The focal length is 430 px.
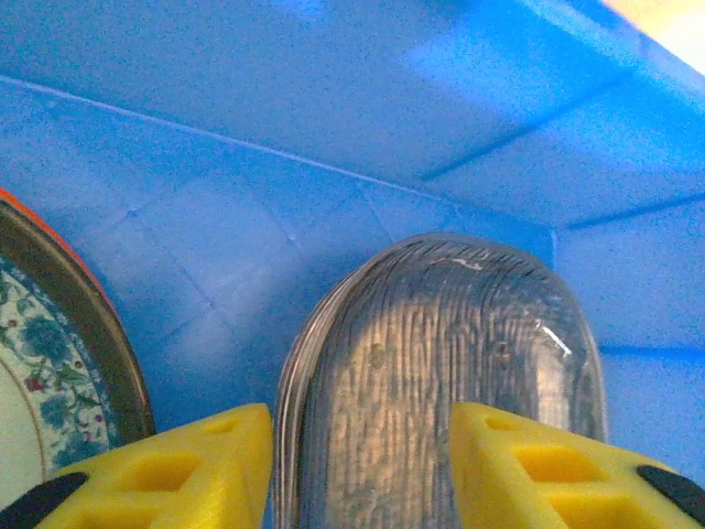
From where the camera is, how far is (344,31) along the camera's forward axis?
9.3 centimetres

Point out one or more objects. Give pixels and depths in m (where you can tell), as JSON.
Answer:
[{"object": "round clear grey plate", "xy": [435, 331]}, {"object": "rectangular bright blue plastic bin", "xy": [331, 88], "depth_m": 0.113}]

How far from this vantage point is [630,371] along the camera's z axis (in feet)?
0.589

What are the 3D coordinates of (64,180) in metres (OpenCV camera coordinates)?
(-0.081, -0.023, 0.120)

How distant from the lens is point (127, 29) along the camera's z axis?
94mm

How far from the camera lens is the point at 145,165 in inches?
5.15

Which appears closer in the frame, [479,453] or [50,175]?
[479,453]

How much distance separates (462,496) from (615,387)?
0.440 ft

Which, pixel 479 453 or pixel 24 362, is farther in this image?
pixel 24 362

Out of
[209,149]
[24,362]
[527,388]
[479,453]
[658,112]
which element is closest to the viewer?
[479,453]

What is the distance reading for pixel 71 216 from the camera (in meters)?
0.120

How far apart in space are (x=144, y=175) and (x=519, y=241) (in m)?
0.164

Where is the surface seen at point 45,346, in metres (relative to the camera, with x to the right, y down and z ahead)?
(-0.067, 0.018, 0.093)

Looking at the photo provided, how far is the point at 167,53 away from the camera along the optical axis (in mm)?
102

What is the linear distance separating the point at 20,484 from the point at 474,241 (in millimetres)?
141

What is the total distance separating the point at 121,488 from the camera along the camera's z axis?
62 mm

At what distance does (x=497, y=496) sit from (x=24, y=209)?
105mm

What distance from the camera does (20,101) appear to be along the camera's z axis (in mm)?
116
